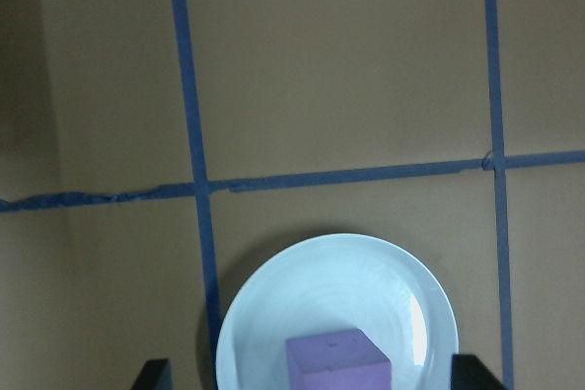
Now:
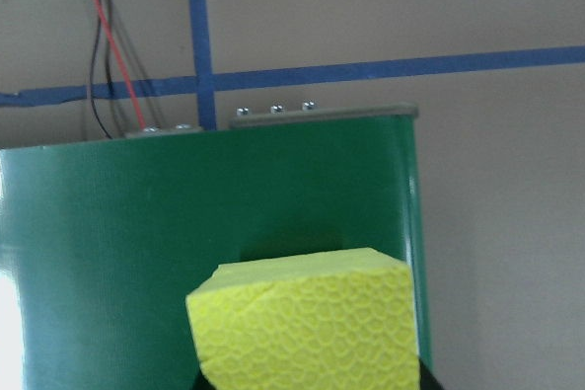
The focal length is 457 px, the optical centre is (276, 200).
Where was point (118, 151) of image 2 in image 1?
out of view
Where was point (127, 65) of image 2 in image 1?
out of view
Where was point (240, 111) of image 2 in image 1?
out of view
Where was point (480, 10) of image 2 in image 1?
out of view
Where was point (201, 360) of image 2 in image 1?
moved
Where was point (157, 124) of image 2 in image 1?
out of view
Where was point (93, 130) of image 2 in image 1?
out of view
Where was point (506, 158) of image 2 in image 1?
out of view
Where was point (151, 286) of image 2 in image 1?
out of view
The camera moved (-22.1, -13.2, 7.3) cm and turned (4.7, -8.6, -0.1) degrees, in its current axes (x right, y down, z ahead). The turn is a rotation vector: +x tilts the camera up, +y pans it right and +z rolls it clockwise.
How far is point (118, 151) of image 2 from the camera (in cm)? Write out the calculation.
Same point in image 1: out of view, so can't triangulate
Depth ≈ 19.3 cm
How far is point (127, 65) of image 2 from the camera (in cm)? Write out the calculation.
Same point in image 1: out of view, so can't triangulate
Depth ≈ 26.1 cm
